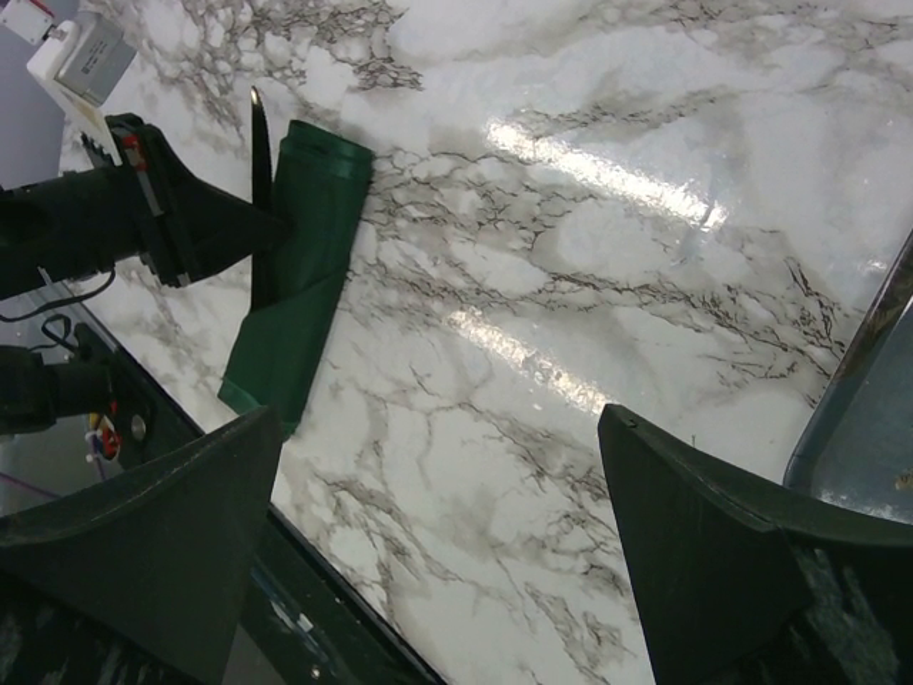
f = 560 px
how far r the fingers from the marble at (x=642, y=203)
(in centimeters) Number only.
21.3

